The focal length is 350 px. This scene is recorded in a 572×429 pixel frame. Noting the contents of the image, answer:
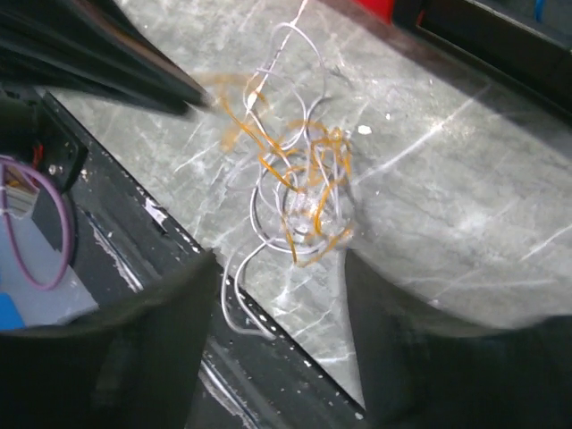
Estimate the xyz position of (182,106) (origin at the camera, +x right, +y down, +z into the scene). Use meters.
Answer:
(-0.038, -0.037, 0.121)

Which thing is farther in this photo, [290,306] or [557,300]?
[290,306]

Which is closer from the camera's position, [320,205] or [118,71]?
[118,71]

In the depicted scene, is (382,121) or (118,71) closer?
(118,71)

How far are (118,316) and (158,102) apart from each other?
2.77 inches

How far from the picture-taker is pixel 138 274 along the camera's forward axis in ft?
0.982

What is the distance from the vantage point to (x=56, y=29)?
8.5 cm

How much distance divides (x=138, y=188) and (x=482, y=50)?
0.274 metres

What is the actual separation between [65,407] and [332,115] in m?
0.196

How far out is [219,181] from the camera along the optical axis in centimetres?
26.1

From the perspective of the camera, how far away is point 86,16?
0.088 m

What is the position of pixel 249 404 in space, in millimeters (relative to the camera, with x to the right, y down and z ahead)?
(-30, 131, 239)

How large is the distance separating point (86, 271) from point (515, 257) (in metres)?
0.351

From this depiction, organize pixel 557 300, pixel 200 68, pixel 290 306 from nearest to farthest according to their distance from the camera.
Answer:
pixel 557 300, pixel 290 306, pixel 200 68

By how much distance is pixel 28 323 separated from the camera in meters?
0.389

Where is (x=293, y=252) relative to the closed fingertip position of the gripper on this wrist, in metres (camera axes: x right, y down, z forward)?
(0.006, 0.007, 0.079)

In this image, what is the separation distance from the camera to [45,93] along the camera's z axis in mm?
394

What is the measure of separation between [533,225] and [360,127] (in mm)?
102

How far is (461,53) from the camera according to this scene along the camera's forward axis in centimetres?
15.2

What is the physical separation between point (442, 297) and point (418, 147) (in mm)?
81

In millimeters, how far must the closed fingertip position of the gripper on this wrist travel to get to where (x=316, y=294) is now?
79

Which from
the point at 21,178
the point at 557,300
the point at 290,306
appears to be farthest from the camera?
the point at 21,178

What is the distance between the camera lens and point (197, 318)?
0.113 meters

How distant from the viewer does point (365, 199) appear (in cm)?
20.5

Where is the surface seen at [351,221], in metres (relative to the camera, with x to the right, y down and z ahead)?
(0.035, 0.005, 0.209)

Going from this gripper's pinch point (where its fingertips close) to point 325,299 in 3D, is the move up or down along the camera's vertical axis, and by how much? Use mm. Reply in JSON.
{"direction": "down", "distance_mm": 35}

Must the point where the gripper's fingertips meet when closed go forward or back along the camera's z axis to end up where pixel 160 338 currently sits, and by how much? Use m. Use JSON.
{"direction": "back", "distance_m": 0.067}
